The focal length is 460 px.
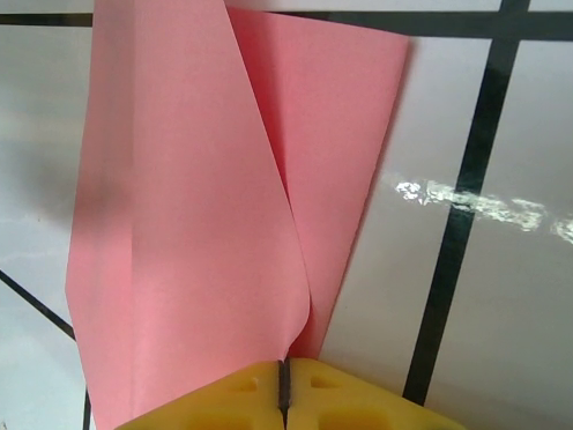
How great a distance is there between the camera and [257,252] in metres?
0.094

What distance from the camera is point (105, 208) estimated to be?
134 millimetres

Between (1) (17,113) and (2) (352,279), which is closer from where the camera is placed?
(2) (352,279)

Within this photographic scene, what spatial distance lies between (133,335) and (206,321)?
2.4 cm

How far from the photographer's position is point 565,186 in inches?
2.53

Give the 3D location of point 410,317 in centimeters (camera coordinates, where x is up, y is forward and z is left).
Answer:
(-1.8, 7.9, -2.1)

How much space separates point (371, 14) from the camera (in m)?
0.080

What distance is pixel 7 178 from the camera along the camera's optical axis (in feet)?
0.570

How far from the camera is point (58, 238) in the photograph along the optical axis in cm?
15.2

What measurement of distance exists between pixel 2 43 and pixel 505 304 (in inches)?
7.45

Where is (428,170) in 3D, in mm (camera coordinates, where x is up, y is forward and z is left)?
(7, 76, -23)

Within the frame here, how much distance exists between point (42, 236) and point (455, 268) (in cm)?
14.3

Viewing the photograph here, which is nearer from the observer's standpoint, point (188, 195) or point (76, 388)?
point (188, 195)

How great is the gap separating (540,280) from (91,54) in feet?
0.422

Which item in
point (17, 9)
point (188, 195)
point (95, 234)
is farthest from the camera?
point (17, 9)

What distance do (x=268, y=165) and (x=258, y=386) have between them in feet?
0.137

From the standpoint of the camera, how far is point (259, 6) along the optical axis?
0.095 metres

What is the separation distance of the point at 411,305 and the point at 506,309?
0.015 m

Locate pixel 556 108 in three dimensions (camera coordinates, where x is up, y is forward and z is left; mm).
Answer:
(15, 64, -38)

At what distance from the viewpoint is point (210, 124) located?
0.094 m

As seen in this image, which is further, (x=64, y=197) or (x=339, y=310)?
(x=64, y=197)

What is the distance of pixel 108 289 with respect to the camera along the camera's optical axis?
0.136m

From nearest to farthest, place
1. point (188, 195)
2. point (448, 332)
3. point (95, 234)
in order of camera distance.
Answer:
1. point (448, 332)
2. point (188, 195)
3. point (95, 234)
